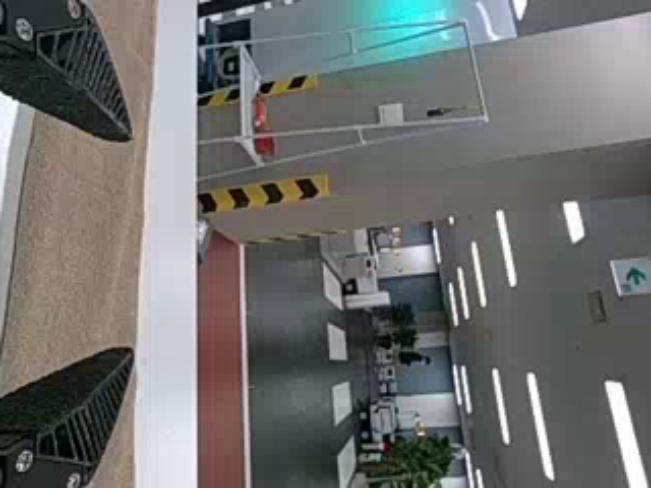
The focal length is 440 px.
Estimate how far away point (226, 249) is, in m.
3.098
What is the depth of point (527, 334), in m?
5.826
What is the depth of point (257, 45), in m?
2.605
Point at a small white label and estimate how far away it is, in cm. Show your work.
Position in the image: (633, 271)
Edge pixels: (634, 260), (638, 294)
Size in pixels = √((638 - 634)² + (294 - 260)²) = 34 px
Real size ≈ 21.1 cm
Distance from the camera = focal length · real size / size in pixels = 440 · 21.1 / 34 = 273.1 cm
